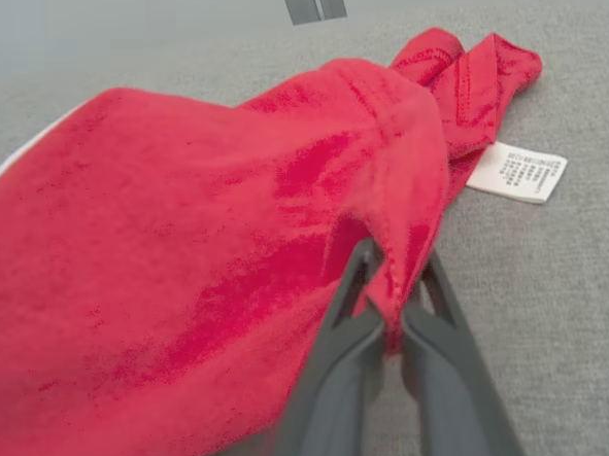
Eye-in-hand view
How much is the width of the white care label?
[1] 3.1 cm [2] 6.2 cm [3] 1.6 cm [4] 12.2 cm
-> 1
